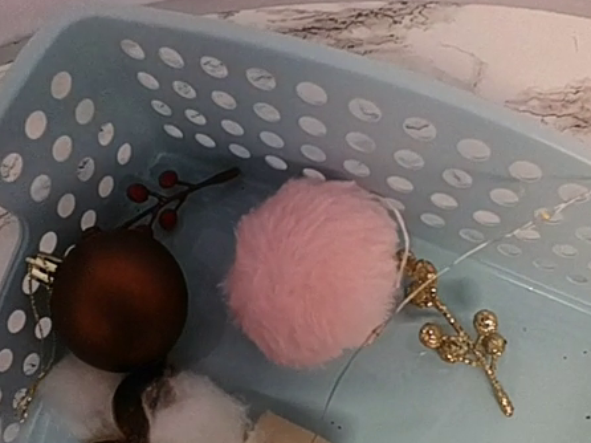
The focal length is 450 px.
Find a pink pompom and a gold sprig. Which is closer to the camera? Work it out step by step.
Pink pompom: at (313, 273), depth ≈ 12.1 cm
Gold sprig: at (481, 352), depth ≈ 16.0 cm
Comparison: 12.1 < 16.0
Closer: pink pompom
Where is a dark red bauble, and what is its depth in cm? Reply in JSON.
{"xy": [119, 300], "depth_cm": 12.5}
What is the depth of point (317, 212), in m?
0.12
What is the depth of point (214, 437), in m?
0.13
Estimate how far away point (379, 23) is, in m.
0.20
